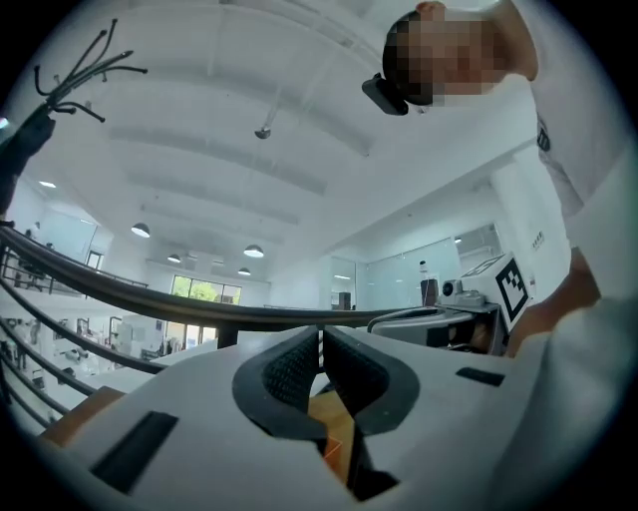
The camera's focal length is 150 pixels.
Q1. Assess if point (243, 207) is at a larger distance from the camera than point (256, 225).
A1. nope

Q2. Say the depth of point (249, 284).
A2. approximately 7.54 metres

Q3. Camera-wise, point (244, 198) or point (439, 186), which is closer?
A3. point (439, 186)

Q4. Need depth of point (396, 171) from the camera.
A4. approximately 2.26 metres

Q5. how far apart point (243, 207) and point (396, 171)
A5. approximately 4.37 metres

